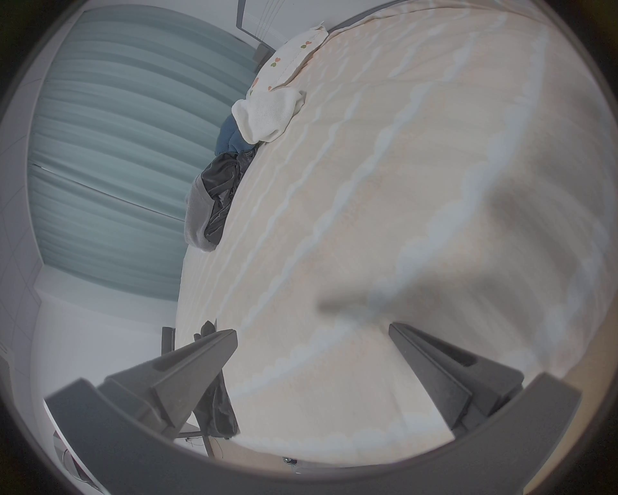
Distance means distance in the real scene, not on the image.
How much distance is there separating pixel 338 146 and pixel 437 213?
121 mm

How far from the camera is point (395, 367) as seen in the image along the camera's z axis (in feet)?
0.25

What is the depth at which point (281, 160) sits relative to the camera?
250mm

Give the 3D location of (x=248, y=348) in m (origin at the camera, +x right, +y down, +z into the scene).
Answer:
(-0.075, 0.124, 0.183)

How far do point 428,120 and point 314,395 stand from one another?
22.3cm

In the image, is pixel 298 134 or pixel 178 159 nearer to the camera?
pixel 298 134

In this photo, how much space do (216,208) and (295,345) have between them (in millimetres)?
415

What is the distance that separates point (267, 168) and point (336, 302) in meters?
0.27

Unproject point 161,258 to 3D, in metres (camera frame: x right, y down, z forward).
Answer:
(-1.825, 0.125, 1.654)

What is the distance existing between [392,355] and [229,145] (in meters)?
0.50

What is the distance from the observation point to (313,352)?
116mm

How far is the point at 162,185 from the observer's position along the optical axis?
1.18 meters

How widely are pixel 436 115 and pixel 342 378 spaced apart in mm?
197

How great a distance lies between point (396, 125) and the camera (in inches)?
4.25

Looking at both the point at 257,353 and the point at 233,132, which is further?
the point at 233,132

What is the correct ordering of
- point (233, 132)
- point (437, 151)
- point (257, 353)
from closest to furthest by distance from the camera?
1. point (437, 151)
2. point (257, 353)
3. point (233, 132)

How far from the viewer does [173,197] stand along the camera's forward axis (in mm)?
1307

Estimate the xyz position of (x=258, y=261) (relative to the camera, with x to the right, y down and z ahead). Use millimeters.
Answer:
(-66, 17, 215)

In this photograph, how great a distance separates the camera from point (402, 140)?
0.10 metres

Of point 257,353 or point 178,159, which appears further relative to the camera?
point 178,159

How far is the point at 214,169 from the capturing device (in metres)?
0.38

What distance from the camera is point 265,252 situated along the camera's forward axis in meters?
0.21

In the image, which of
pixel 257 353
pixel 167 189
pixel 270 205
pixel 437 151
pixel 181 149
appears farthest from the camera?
pixel 167 189
